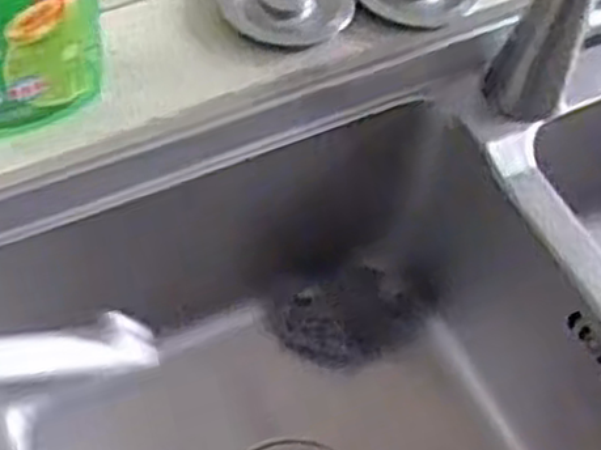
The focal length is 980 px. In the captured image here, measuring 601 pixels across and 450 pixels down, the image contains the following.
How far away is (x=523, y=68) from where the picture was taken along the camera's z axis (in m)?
0.613

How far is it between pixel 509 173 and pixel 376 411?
19.7 centimetres

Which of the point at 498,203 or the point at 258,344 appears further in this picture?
the point at 258,344

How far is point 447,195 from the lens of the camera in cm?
68.0

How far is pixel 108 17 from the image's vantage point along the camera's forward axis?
58.2cm

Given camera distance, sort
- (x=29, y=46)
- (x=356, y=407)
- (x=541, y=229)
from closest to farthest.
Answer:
(x=29, y=46), (x=541, y=229), (x=356, y=407)

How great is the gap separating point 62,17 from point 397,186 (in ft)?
0.990

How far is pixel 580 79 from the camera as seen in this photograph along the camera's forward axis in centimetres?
74.2

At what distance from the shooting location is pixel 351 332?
0.710 metres

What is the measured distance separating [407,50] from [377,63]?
0.068 feet

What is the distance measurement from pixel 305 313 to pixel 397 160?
0.129 metres

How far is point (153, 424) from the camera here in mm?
690

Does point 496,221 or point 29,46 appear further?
point 496,221

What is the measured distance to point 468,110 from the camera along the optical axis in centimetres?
64.5

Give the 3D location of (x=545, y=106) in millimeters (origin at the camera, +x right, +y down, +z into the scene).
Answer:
(151, -74, 623)

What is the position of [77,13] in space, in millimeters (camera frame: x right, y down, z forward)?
(-115, -110, 497)

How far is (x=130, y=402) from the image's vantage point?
690 mm

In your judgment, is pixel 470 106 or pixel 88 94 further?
pixel 470 106

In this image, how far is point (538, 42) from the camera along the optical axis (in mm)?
598

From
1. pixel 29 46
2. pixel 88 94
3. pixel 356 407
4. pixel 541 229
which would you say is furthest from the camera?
pixel 356 407

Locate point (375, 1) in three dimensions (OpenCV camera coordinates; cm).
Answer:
(4.6, -14.0, 61.9)

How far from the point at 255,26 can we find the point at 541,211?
0.209m

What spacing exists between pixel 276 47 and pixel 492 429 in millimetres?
308
